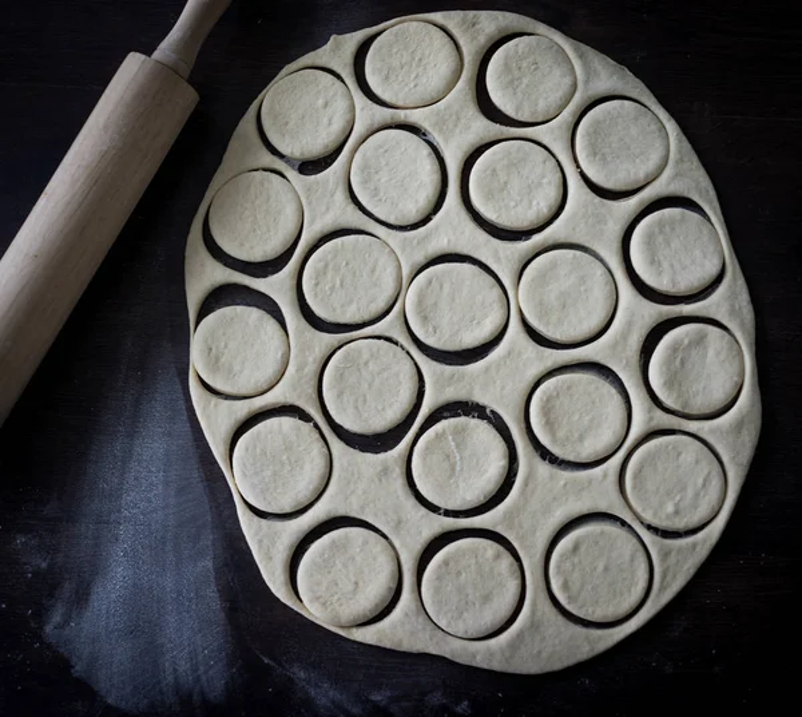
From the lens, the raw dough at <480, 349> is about 885 mm away.
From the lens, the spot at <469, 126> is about 904 mm away.
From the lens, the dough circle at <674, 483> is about 863 mm away.
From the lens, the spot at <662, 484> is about 863 mm away.
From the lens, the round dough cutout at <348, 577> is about 863 mm away.
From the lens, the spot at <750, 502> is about 878 mm away.
